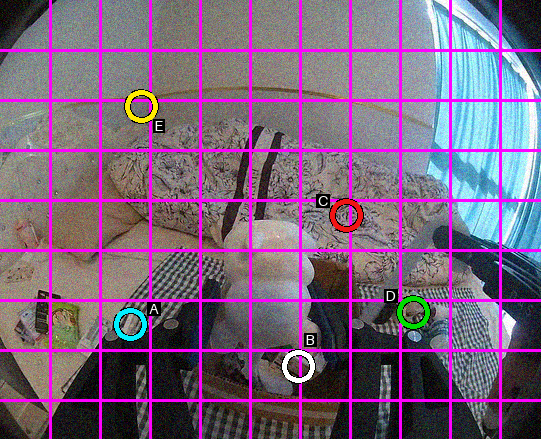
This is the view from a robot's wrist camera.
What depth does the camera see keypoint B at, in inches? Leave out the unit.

10.8

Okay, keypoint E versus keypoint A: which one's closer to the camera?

keypoint A

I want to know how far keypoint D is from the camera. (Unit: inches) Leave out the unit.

15.9

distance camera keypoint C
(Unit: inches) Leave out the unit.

27.0

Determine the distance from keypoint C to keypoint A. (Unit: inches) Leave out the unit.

28.3

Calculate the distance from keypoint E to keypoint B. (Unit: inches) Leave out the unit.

69.5

